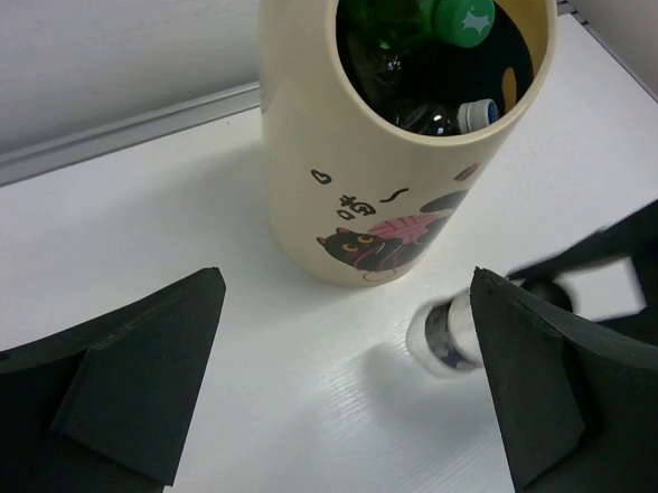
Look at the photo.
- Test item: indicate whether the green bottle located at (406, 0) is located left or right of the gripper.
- Right.
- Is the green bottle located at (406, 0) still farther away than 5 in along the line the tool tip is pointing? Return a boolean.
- True
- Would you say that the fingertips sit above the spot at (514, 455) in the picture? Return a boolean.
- True.
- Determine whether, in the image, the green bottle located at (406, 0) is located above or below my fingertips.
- Above.
